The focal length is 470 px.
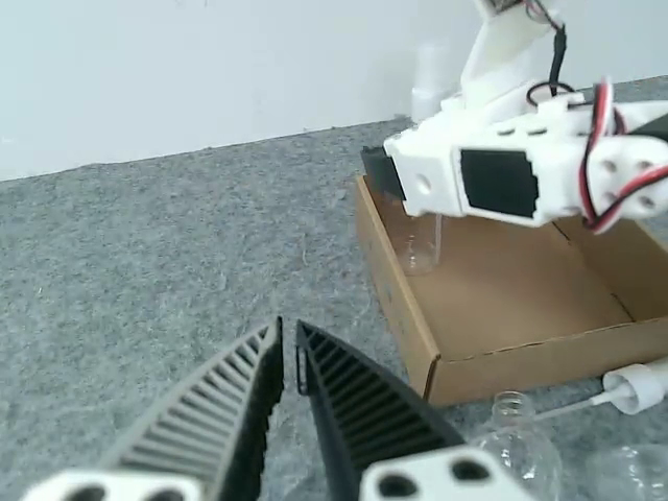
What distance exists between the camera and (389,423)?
0.09 m

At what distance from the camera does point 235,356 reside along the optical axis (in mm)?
113

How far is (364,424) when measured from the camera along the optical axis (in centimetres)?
9.3

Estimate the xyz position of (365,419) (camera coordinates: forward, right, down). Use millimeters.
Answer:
(95, 7, 33)

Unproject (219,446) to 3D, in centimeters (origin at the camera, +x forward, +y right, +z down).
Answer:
(8.6, -2.1, 3.5)

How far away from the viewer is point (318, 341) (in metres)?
0.13

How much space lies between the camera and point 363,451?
8.7 cm

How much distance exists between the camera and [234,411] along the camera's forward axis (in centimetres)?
9.5

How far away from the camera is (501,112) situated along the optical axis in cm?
22.8

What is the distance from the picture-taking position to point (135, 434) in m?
0.09

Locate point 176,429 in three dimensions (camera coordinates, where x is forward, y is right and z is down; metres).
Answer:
(0.090, -0.030, 0.033)

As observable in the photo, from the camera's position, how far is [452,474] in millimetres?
78
